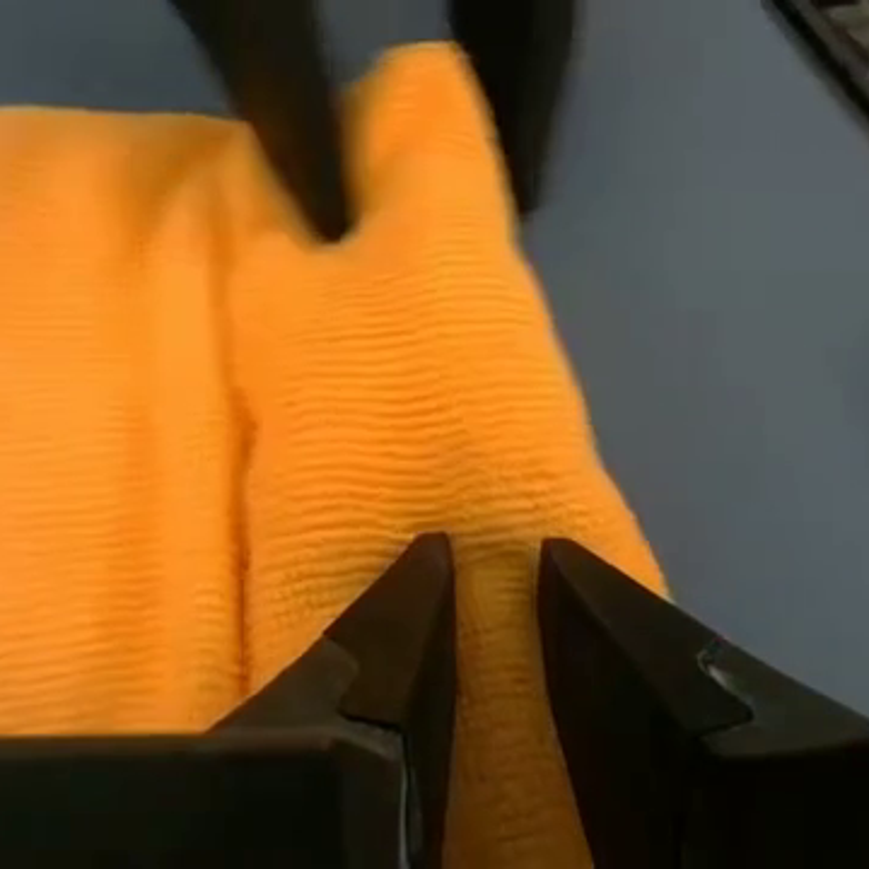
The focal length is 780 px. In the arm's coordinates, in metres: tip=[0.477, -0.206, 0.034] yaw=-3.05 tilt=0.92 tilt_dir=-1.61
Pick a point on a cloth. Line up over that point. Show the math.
Cloth: at (66, 421)
Where the gripper would land: (496, 577)
Offset right in the image: about -0.068 m
Offset up in the image: about 0.028 m
Image right, in the arm's axes = (cos(yaw), sin(yaw)) = (cos(-3.05), sin(-3.05)) = (-0.996, -0.091)
Image up, in the arm's axes = (-sin(yaw), cos(yaw)) = (0.091, -0.996)
Move = offset right * image right + offset up * image up = -0.068 * (-0.996, -0.091) + 0.028 * (0.091, -0.996) = (0.070, -0.022) m
Target = tip + move = (0.477, -0.206) + (0.070, -0.022) = (0.547, -0.228) m
Distance to move = sqrt(0.070^2 + (-0.022)^2) = 0.073 m
Lined up before the move (within 0.02 m)? 0.073 >= 0.02, so no
